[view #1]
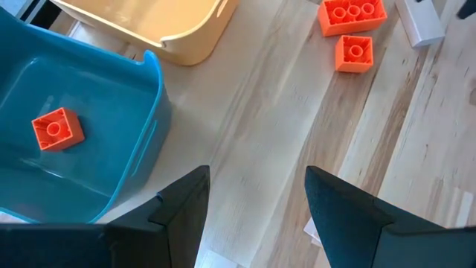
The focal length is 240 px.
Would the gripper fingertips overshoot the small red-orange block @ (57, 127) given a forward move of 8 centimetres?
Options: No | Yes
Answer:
No
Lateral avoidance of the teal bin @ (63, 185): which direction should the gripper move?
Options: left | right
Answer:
right
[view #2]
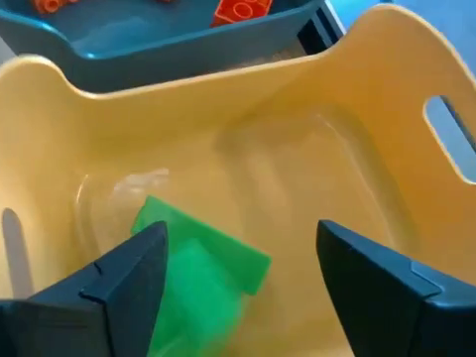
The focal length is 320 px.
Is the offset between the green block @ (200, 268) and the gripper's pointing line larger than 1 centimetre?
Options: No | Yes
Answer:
Yes
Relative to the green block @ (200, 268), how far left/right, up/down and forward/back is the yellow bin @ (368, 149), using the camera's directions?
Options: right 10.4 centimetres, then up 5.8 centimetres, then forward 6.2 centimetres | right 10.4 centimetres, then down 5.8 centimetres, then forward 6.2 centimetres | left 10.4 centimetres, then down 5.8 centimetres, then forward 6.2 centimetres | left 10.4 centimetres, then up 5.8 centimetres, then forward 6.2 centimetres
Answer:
right 10.4 centimetres, then up 5.8 centimetres, then forward 6.2 centimetres
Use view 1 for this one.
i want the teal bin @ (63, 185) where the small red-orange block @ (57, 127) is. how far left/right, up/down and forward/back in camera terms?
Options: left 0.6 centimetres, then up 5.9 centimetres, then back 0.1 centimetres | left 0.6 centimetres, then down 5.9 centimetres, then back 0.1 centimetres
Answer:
left 0.6 centimetres, then up 5.9 centimetres, then back 0.1 centimetres
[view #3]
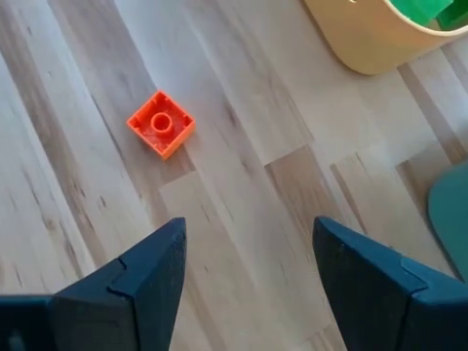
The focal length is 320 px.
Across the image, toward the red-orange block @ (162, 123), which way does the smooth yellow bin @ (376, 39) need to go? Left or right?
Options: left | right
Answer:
left
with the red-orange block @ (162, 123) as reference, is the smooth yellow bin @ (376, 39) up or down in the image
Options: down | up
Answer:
up
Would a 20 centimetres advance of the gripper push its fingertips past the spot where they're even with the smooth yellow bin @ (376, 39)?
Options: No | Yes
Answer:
Yes
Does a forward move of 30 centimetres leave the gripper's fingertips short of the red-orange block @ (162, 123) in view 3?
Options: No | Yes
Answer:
No
